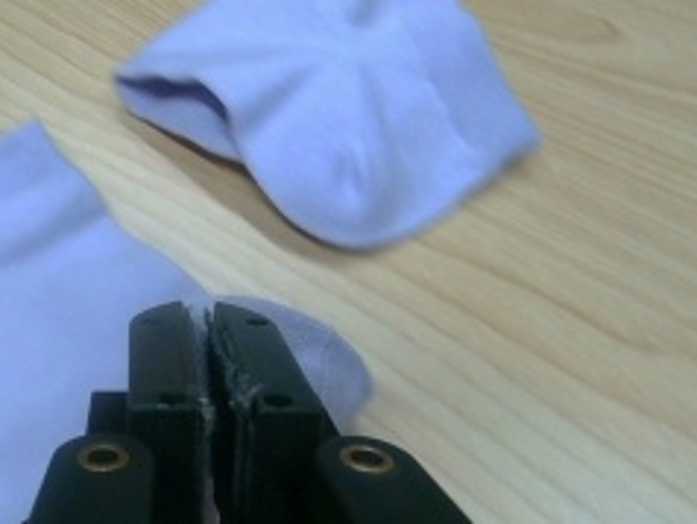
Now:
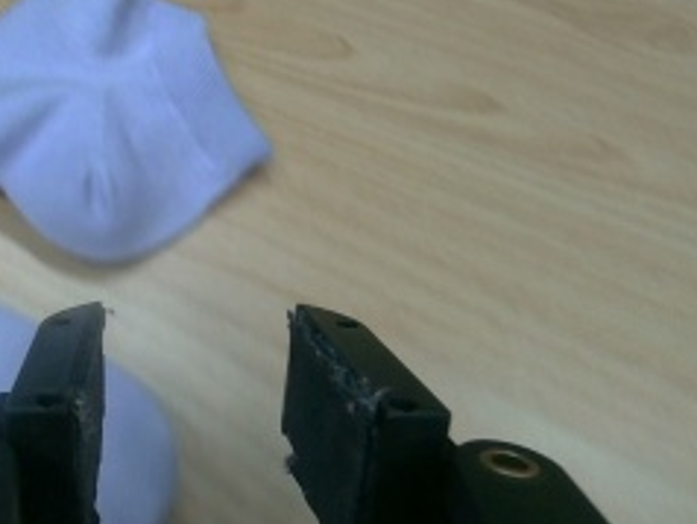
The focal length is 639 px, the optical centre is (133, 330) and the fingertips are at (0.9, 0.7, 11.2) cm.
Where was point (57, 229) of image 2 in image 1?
[300, 209]
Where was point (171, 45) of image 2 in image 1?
[428, 17]
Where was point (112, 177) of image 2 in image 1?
[368, 157]
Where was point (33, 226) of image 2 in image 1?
[273, 204]
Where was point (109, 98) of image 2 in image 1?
[365, 71]
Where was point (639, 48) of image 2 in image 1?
out of view
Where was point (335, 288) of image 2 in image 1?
[609, 297]
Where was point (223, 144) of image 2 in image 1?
[484, 130]
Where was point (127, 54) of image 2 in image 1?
[379, 24]
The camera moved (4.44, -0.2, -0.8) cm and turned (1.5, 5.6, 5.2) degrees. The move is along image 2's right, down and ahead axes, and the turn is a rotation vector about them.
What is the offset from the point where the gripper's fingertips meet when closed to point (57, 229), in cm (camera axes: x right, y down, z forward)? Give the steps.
Match in image 1: (300, 209)
Lens distortion: small
With the camera's turn undone = (300, 209) rotated by (-1.5, -5.6, -5.2) degrees = (224, 217)
Parallax in x = 224 - 57 = 167 px
Pixels from centre = 224 - 133 = 91 px
Depth = (focal length × move right - pixels from centre × move ahead) / parallax = (639 × 4.44 - 91 × (-0.8)) / 167 = (2837.16 - (-72.8)) / 167 = 2909.96 / 167 = 17.4 cm
Right of the camera = (x - centre x) × depth / focal length = (57 - 133) × 17.4 / 639 = -2.1 cm
Down from the camera = (y - centre y) × depth / focal length = (229 - 330) × 17.4 / 639 = -2.8 cm
From the fingertips = (right, down, depth) - fingertips = (-2.1, -2.8, 17.4) - (0.9, 0.7, 11.2) = (-3.0, -3.5, 6.2) cm
Between the fingers? no
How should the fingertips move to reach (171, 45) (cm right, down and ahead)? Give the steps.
Match in image 1: (428, 17)
Lens distortion: small
With the camera's turn undone = (428, 17) rotated by (-1.5, -5.6, -5.2) degrees = (325, 27)
Parallax in x = 325 - 171 = 154 px
Pixels from centre = 325 - 133 = 192 px
Depth = (focal length × move right - pixels from centre × move ahead) / parallax = (639 × 4.44 - 192 × (-0.8)) / 154 = (2837.16 - (-153.6)) / 154 = 2990.76 / 154 = 19.4 cm
Right of the camera = (x - centre x) × depth / focal length = (171 - 133) × 19.4 / 639 = 1.2 cm
Down from the camera = (y - centre y) × depth / focal length = (45 - 330) × 19.4 / 639 = -8.7 cm
From the fingertips = (right, down, depth) - fingertips = (1.2, -8.7, 19.4) - (0.9, 0.7, 11.2) = (0.3, -9.4, 8.2) cm
Between the fingers? no
